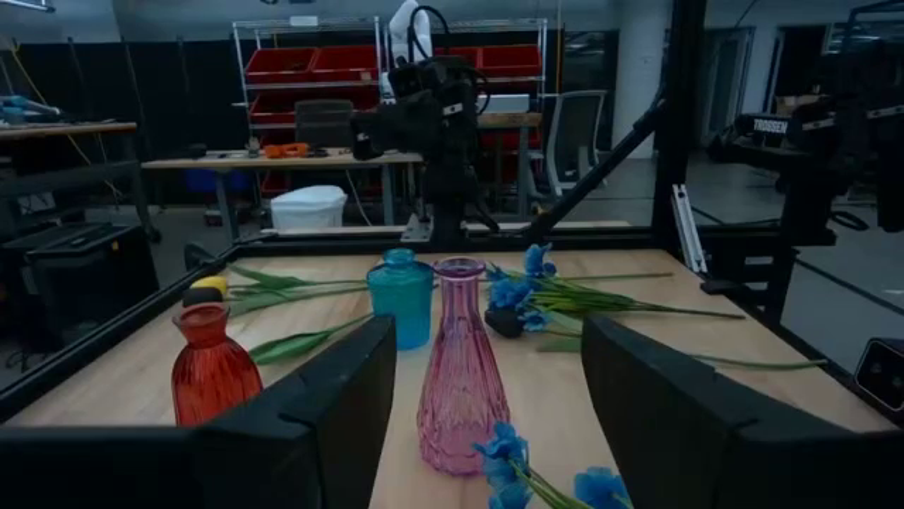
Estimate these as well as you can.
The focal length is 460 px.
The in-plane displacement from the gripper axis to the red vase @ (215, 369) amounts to 183 millimetres to the left and 131 millimetres down.
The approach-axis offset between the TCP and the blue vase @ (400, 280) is 329 millimetres.
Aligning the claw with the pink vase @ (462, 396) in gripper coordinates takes 6 millimetres to the left and 140 millimetres down.
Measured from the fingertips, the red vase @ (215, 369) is 290 millimetres away.
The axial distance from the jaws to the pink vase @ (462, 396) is 165 millimetres.
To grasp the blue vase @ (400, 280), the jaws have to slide left.
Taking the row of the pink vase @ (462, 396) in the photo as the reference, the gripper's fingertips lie above it.
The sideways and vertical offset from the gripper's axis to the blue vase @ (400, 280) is 66 millimetres to the left and 123 millimetres down.
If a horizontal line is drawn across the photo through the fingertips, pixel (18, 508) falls below it.
